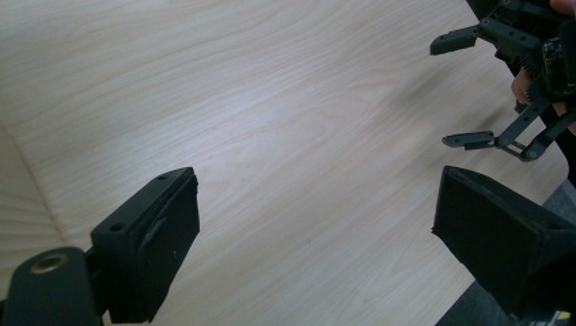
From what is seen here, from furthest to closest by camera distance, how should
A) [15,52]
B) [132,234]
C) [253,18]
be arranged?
[253,18] > [15,52] > [132,234]

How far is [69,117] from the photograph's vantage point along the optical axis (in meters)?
0.242

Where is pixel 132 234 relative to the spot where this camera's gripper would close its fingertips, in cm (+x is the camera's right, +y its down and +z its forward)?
(-4.2, 0.8, -5.2)

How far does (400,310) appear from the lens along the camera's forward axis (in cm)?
29.7

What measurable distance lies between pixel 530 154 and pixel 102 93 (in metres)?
0.368

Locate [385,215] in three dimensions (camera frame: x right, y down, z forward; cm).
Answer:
(10.3, 5.5, 31.3)

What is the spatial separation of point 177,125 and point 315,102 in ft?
0.464

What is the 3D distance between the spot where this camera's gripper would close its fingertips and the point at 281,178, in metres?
0.174

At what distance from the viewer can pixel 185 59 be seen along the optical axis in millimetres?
281

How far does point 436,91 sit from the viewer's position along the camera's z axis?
0.370m

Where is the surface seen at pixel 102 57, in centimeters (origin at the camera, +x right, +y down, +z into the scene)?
(-16.4, -9.3, 25.8)

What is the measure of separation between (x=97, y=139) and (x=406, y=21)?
377mm

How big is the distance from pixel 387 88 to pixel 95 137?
0.998ft

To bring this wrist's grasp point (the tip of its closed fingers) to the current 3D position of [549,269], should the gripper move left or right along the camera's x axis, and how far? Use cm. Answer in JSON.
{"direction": "right", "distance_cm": 4.5}

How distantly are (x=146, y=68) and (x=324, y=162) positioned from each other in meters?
0.190

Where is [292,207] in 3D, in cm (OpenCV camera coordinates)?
(0.4, 4.2, 28.4)

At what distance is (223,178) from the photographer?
0.270 meters

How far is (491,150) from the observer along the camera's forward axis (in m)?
0.378

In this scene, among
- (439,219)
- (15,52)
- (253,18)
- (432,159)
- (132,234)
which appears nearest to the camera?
(132,234)

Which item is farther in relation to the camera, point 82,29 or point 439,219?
point 82,29

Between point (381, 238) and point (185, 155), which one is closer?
point (185, 155)

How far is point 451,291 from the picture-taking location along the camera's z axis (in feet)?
1.046

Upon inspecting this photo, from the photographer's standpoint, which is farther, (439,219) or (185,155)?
(185,155)

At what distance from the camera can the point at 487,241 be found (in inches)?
2.94

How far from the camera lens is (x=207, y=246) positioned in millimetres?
254

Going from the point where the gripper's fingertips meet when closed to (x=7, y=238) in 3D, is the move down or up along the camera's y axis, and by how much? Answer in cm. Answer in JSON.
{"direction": "down", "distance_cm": 2.9}

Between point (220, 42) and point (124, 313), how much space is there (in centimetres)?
27.7
